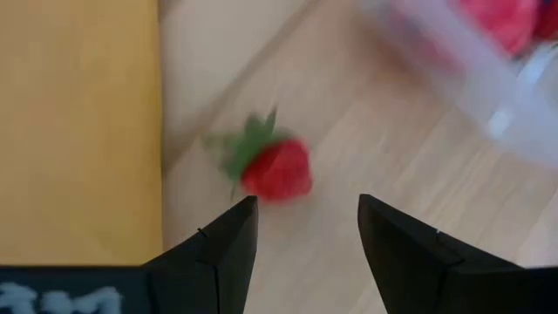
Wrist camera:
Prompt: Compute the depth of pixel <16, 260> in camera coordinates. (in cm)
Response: ~11.0 centimeters

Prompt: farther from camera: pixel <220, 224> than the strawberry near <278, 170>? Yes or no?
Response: no

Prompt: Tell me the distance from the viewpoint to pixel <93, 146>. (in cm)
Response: ~11.6 centimeters

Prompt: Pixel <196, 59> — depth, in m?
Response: ~0.132 meters

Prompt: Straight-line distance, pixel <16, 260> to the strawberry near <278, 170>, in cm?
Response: ~10.9 centimeters

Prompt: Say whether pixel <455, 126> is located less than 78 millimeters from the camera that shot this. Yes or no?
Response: no

